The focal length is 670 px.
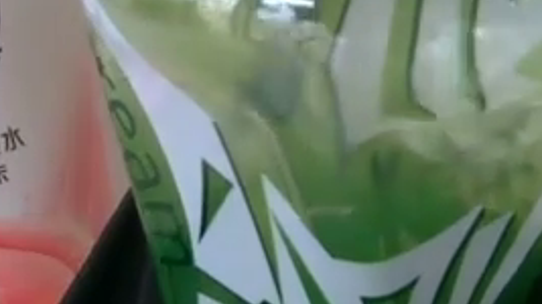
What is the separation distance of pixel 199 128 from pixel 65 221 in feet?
0.246

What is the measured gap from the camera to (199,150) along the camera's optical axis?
7.1 centimetres

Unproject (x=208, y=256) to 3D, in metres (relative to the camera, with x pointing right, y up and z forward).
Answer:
(-0.007, -0.012, 0.077)

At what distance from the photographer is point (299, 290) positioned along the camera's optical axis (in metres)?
0.074

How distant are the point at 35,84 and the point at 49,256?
39 mm

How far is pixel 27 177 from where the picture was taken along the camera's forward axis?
12.4cm

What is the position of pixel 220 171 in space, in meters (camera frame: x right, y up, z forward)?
(-0.005, -0.002, 0.071)

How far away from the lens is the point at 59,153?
0.125m

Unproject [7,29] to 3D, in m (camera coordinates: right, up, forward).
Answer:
(-0.042, 0.019, 0.108)

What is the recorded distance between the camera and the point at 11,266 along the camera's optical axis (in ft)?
0.436

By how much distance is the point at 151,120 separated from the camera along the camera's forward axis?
7.3 centimetres

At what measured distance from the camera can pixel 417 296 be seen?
0.074m

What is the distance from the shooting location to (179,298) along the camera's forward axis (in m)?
0.083

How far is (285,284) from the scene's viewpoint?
0.074 metres

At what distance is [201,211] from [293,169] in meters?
0.013
